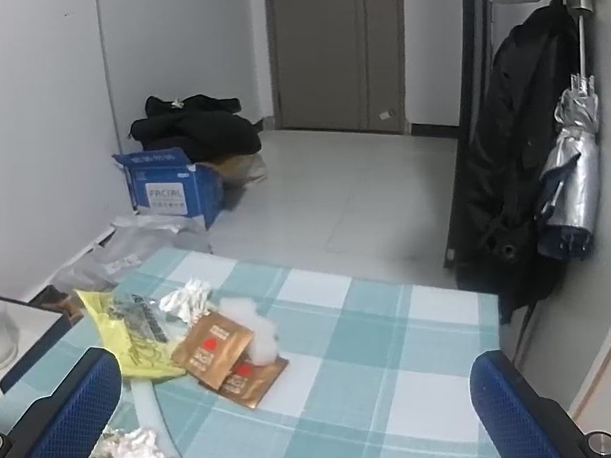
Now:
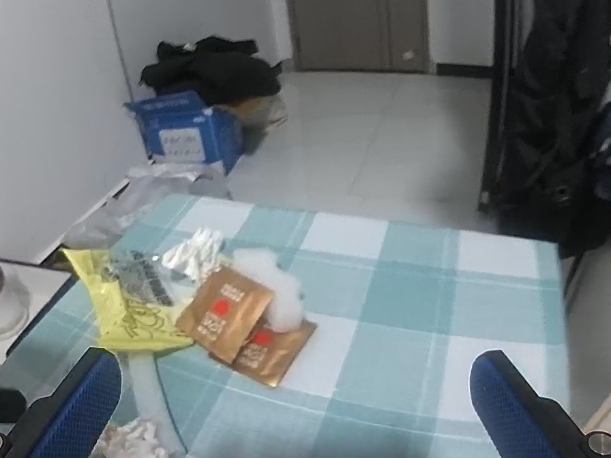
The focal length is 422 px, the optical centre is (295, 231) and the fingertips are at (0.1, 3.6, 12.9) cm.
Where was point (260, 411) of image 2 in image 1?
[242, 427]
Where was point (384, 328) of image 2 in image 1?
[345, 364]
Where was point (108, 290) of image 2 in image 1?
[116, 326]
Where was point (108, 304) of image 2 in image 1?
[116, 337]
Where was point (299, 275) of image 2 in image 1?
[275, 320]
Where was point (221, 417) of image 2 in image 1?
[209, 431]
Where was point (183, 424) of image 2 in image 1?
[178, 436]
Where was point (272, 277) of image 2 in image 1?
[252, 321]
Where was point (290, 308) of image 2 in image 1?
[267, 346]
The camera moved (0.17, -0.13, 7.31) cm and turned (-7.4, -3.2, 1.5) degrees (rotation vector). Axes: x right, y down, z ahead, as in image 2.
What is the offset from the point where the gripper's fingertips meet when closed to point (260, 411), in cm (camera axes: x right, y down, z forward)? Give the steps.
Same point in image 1: (242, 427)
Lens distortion: too large to triangulate
Depth by eye ≈ 26.2 cm
Right of the camera ≈ -2.3 cm
Down from the camera ≈ 12.0 cm
Offset = (right, down, depth) − fingertips = (-2.3, 12.0, 26.2) − (0.1, 3.6, 12.9) = (-2.4, 8.4, 13.3) cm
Would closing now pinch that exact spot? no
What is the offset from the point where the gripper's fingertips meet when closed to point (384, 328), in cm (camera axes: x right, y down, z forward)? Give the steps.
Same point in image 1: (345, 364)
Lens distortion: too large to triangulate
Depth by eye ≈ 30.5 cm
Right of the camera ≈ 6.7 cm
Down from the camera ≈ 7.3 cm
Offset = (right, down, depth) − fingertips = (6.7, 7.3, 30.5) − (0.1, 3.6, 12.9) = (6.6, 3.7, 17.6) cm
Would closing now pinch that exact spot? no
